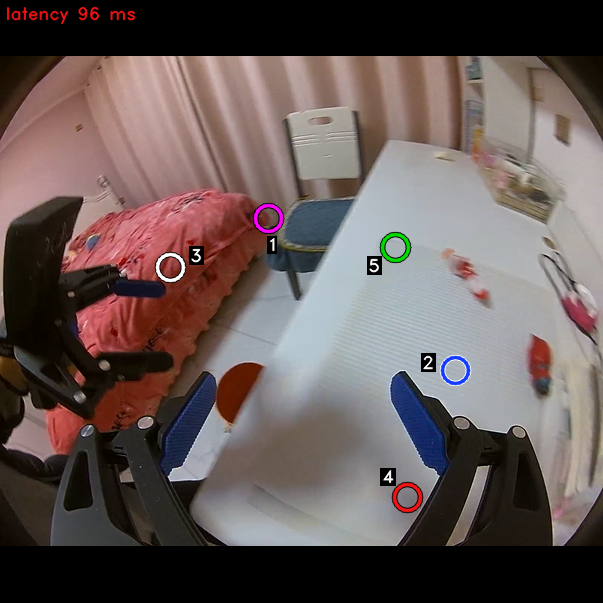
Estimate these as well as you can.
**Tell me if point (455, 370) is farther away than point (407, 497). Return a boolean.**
true

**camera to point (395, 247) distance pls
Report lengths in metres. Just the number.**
0.36

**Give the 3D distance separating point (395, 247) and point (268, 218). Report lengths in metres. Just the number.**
1.20

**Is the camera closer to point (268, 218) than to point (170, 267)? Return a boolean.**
false

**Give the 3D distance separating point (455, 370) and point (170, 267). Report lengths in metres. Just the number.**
1.05

